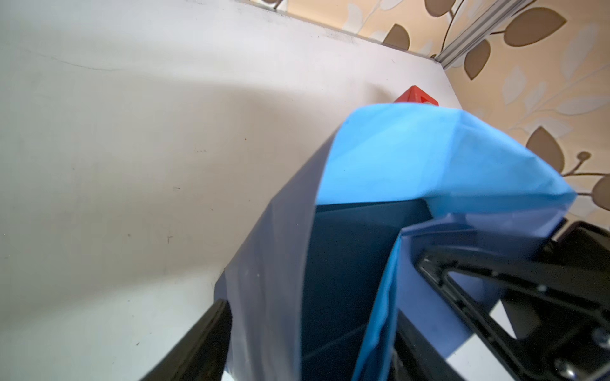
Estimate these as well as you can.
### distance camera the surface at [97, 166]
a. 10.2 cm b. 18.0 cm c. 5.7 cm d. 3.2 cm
b

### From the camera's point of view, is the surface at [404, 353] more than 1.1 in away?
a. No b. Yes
b

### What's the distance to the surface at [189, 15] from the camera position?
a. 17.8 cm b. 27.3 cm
b

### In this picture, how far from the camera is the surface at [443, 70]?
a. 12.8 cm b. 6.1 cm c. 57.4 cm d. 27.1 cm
c

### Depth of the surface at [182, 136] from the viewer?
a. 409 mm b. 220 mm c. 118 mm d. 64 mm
b

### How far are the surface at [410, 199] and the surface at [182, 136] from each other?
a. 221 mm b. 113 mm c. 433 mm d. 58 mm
a

